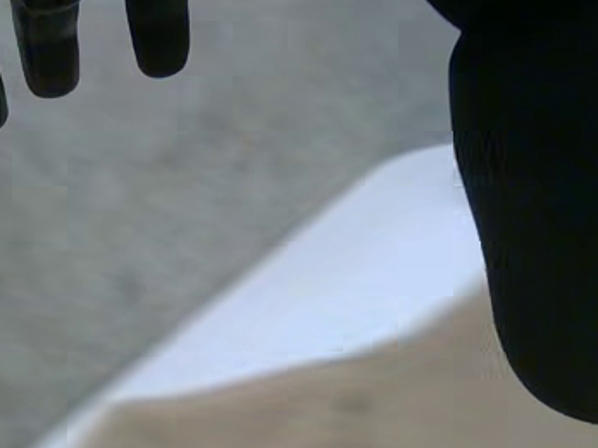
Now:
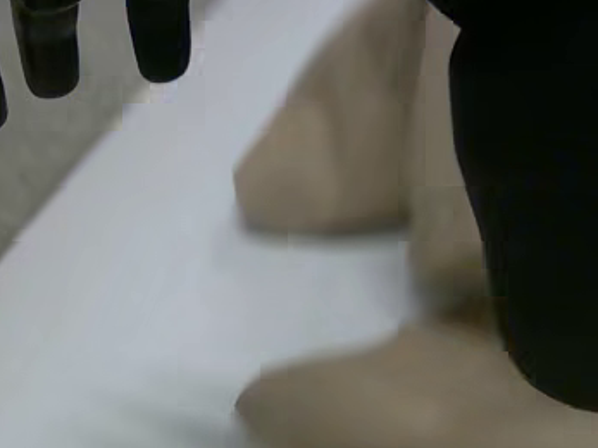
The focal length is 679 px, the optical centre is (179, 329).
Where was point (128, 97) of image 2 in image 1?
[181, 324]
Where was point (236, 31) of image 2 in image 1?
[294, 283]
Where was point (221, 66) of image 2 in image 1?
[273, 315]
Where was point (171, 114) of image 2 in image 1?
[217, 354]
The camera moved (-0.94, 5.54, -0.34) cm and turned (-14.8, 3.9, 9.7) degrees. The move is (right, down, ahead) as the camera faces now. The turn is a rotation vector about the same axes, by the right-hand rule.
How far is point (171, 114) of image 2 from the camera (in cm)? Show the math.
In image 1: (217, 354)
Lens distortion: small
With the camera's turn undone = (217, 354) rotated by (14.8, -3.9, -9.7) degrees = (160, 174)
Disparity in y = 174 - 114 = 60 px
Pixels from centre = 174 - 329 = -155 px
Depth = (focal length * move down - pixels from centre * move ahead) / disparity = (679 * 5.54 - (-155) * (-0.34)) / 60 = (3761.66 - 52.7) / 60 = 3708.96 / 60 = 61.8 cm
